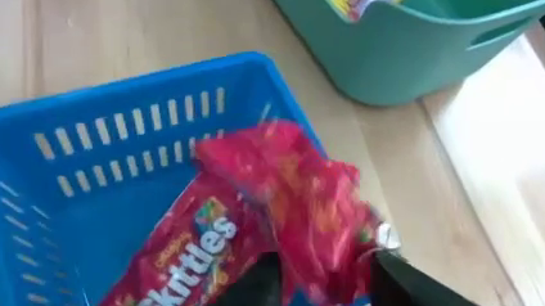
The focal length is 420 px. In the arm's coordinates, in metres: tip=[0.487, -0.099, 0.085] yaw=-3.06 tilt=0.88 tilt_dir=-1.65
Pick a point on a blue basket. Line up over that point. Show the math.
Blue basket: at (76, 166)
Spot straight below the gripper: (336, 273)
Error right in the picture ≈ -0.090 m
Error up in the picture ≈ 0.056 m
Picture right, in the arm's axes = (cos(yaw), sin(yaw)) = (cos(-3.06), sin(-3.06)) = (-0.997, -0.082)
Picture up, in the arm's axes = (-sin(yaw), cos(yaw)) = (0.082, -0.997)
Move = error right × picture right + error up × picture up = -0.090 × (-0.997, -0.082) + 0.056 × (0.082, -0.997) = (0.094, -0.048) m
New position = tip + move = (0.487, -0.099) + (0.094, -0.048) = (0.581, -0.147) m
Distance to move = √(0.094² + (-0.048)²) = 0.106 m
Lined up before moving (within 0.02 m)? 0.106 ≥ 0.02, so no
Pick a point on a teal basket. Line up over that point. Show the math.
Teal basket: at (419, 43)
Spot straight below the gripper: (336, 273)
Error right in the picture ≈ 0.048 m
Error up in the picture ≈ 0.117 m
Picture right, in the arm's axes = (cos(yaw), sin(yaw)) = (cos(-3.06), sin(-3.06)) = (-0.997, -0.082)
Picture up, in the arm's axes = (-sin(yaw), cos(yaw)) = (0.082, -0.997)
Move = error right × picture right + error up × picture up = 0.048 × (-0.997, -0.082) + 0.117 × (0.082, -0.997) = (-0.038, -0.121) m
New position = tip + move = (0.487, -0.099) + (-0.038, -0.121) = (0.449, -0.220) m
Distance to move = √((-0.038)² + (-0.121)²) = 0.127 m
Lined up before moving (within 0.02 m)? 0.127 ≥ 0.02, so no
